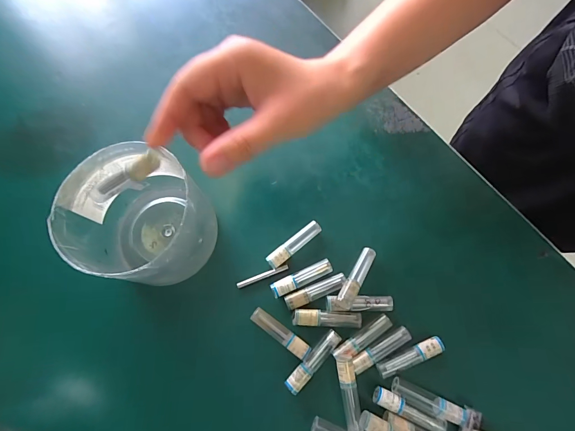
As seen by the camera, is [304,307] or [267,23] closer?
[304,307]

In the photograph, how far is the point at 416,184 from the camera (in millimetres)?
324

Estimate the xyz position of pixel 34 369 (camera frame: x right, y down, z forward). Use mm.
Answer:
(-234, 142, 303)

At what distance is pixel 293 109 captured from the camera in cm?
19.5

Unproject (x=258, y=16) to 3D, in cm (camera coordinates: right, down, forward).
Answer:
(-3.5, -24.0, 39.5)

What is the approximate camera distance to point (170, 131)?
203mm

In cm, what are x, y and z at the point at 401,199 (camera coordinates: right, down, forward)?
(11.4, -1.6, 32.7)

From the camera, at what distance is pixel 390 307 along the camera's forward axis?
0.288 meters

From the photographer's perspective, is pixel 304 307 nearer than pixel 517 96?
Yes

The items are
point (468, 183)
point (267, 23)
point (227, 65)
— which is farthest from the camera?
point (267, 23)

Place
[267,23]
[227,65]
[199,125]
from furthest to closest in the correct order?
[267,23] → [199,125] → [227,65]

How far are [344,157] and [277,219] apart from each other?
93 mm

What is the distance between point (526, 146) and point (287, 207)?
1.117 feet

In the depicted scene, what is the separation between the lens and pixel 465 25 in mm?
261

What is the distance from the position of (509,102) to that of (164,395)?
0.529m

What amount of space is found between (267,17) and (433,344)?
394mm

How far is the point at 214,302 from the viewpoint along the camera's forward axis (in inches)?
14.26

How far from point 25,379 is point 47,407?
3.2 cm

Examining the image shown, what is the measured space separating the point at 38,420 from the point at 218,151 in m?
0.291

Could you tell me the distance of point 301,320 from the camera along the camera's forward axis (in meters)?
0.284

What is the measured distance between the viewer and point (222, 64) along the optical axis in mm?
189

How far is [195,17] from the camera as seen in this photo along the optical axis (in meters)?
0.393

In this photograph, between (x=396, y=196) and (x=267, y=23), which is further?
(x=267, y=23)
